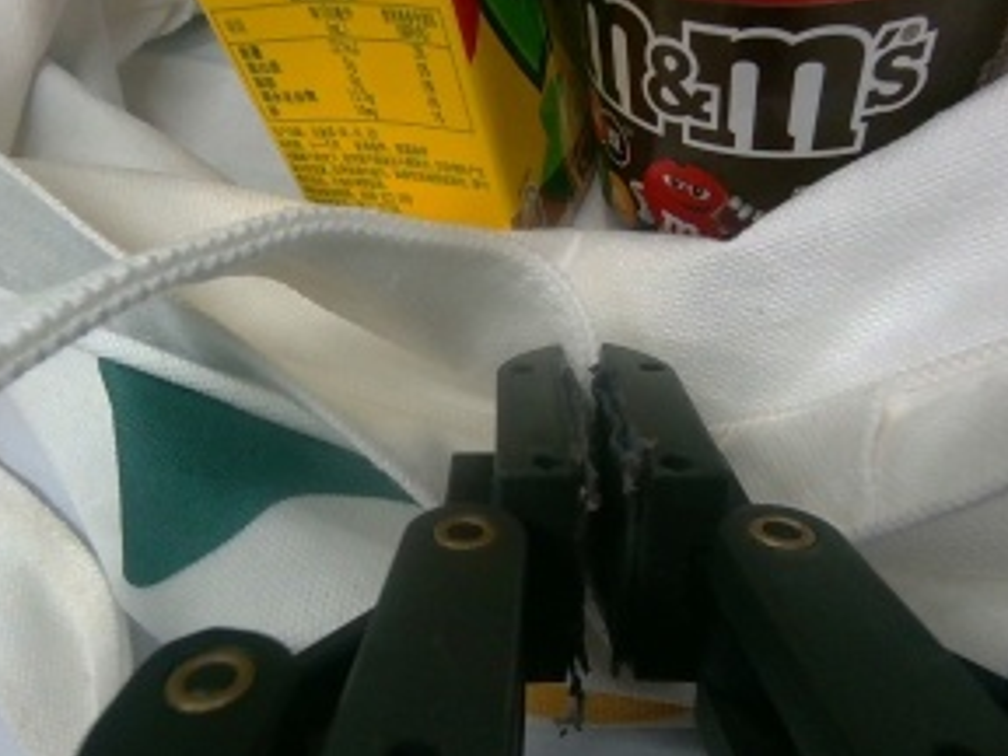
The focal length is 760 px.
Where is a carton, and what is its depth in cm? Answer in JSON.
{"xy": [358, 82], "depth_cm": 11.0}
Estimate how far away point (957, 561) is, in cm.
9.4
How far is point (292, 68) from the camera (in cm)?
11.3
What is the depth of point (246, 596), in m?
0.11
